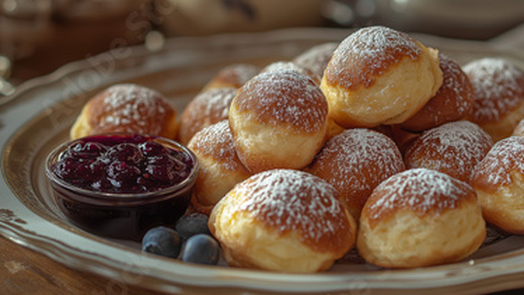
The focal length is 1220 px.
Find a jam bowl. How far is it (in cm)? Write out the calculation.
Position in the image: (122, 183)
Endpoints: (49, 181), (194, 183)
Apparent span = √((194 − 49)² + (183 − 181)²) = 145 px
Physical span ≈ 7.6 cm
Depth = focal length × physical span ÷ apparent span = 1220 × 7.6 ÷ 145 = 63.9 cm
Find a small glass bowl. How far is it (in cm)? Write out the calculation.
Position in the image: (122, 204)
Endpoints: (53, 195), (189, 197)
Apparent span = √((189 − 53)² + (197 − 195)²) = 136 px
Physical span ≈ 7.1 cm
Depth = focal length × physical span ÷ apparent span = 1220 × 7.1 ÷ 136 = 63.7 cm
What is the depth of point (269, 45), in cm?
87.3
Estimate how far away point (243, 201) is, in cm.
60.7
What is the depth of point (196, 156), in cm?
67.5
